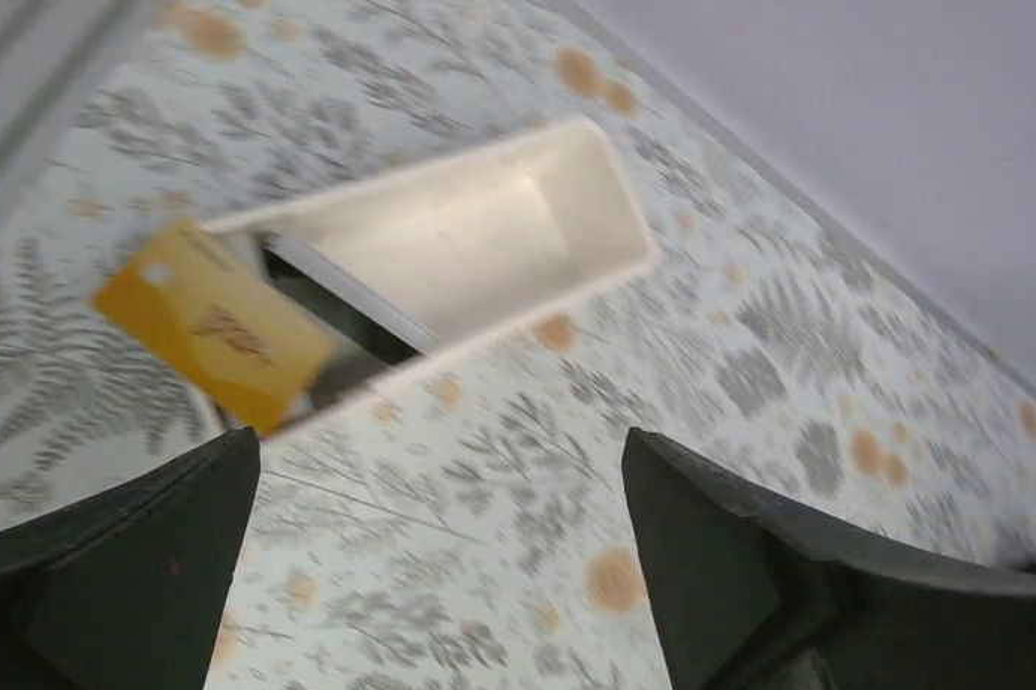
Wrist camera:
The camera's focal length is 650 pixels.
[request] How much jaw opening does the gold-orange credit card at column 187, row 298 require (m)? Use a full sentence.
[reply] The width of the gold-orange credit card at column 187, row 298 is 0.052 metres.
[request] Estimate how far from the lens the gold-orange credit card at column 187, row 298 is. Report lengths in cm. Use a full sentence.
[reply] From the viewpoint of this photo, the gold-orange credit card at column 187, row 298 is 25.8 centimetres away.
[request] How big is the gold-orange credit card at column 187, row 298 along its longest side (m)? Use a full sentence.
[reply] The longest side of the gold-orange credit card at column 187, row 298 is approximately 0.084 metres.
